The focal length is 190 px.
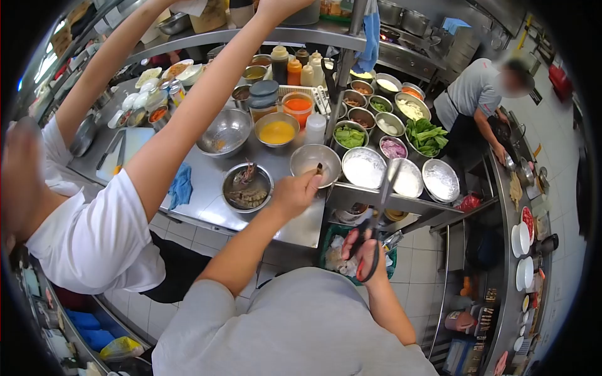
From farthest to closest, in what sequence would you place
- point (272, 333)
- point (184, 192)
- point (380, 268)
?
point (184, 192)
point (380, 268)
point (272, 333)

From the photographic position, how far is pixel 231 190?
0.62 meters

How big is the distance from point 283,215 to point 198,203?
416mm

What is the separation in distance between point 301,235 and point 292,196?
28.1 cm

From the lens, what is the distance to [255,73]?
0.90 m

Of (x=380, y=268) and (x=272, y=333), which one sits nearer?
(x=272, y=333)

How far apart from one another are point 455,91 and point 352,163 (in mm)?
1136

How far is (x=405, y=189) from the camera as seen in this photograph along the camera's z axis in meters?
0.60

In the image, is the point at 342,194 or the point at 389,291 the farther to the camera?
the point at 342,194

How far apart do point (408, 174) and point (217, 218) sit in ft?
2.34

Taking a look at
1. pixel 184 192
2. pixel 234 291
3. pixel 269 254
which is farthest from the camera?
pixel 269 254

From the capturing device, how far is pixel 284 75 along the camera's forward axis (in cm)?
77.9

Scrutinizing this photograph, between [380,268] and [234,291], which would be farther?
[234,291]

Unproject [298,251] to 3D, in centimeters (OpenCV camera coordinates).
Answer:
(1.0, 44.0, 135.0)

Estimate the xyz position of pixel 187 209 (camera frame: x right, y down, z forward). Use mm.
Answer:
(-413, 71, 643)

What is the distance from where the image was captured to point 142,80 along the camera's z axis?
973 millimetres

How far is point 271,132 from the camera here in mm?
766

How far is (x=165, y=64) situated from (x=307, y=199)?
7.446ft

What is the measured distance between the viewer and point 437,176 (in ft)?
2.02

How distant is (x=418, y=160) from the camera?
707mm

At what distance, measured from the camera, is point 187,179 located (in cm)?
67.1

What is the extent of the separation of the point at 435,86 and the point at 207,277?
321.6 cm

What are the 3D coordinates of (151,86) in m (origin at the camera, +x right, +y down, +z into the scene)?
(-1.002, -0.714, 0.894)
